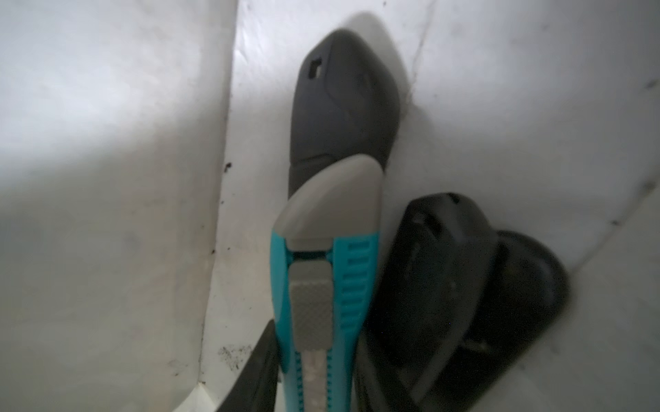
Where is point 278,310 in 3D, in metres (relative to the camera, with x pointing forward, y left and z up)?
(0.076, 0.014, -0.033)

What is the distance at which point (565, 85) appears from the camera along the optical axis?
0.058 m

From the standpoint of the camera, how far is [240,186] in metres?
0.108

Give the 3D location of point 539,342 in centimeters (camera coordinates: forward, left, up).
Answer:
(7.5, -7.2, -4.3)

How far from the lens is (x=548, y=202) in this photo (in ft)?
0.213

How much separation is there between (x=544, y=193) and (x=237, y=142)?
10.8 cm

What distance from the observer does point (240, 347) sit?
0.137 metres

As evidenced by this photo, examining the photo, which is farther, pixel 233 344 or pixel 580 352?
pixel 233 344

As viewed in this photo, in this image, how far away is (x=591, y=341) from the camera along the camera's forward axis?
0.227ft

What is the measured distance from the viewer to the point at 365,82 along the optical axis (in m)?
0.068

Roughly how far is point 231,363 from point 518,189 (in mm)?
167

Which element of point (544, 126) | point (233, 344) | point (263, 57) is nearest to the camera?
point (544, 126)

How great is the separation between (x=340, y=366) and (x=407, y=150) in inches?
2.86

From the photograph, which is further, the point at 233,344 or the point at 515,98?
the point at 233,344

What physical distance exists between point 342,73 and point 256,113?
0.132 feet

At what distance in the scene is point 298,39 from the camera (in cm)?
8.2

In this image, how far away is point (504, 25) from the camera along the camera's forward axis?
0.061m

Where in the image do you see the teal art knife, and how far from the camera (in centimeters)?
(322,285), 7.1 centimeters
